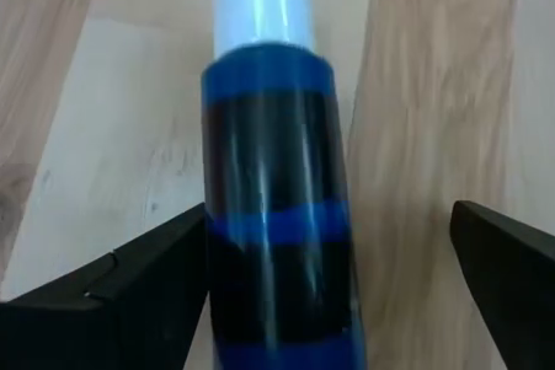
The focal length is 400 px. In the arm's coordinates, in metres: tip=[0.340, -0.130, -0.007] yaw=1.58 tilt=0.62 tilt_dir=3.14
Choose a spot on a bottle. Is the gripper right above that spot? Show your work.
Bottle: at (287, 327)
Where the gripper would land: (342, 221)
Gap right in the picture ≈ -0.013 m
Gap up in the picture ≈ -0.023 m
Picture right, in the arm's axes = (cos(yaw), sin(yaw)) = (cos(1.58), sin(1.58)) = (-0.009, 1.000)
Picture up, in the arm's axes = (-sin(yaw), cos(yaw)) = (-1.000, -0.009)
Move = gap right × picture right + gap up × picture up = -0.013 × (-0.009, 1.000) + (-0.023) × (-1.000, -0.009) = (0.023, -0.013) m
New position = tip + move = (0.340, -0.130) + (0.023, -0.013) = (0.363, -0.143) m
Length of the move = √(0.023² + (-0.013)²) = 0.026 m
Lined up (within 0.02 m)? 0.026 ≥ 0.02, so no
